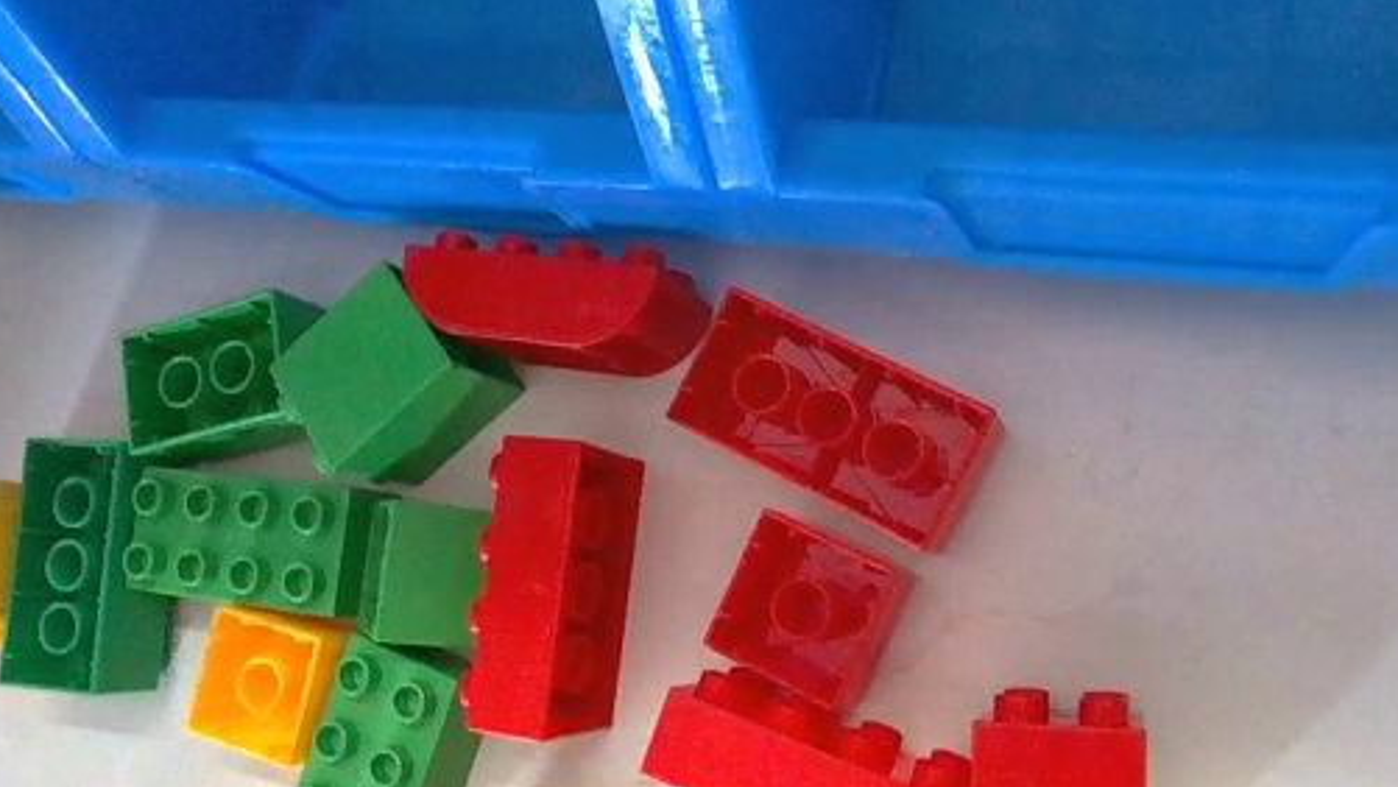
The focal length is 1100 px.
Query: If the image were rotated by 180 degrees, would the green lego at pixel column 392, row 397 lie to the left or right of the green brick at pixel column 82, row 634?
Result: left
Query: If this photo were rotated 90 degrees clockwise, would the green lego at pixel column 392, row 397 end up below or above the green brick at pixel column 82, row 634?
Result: below
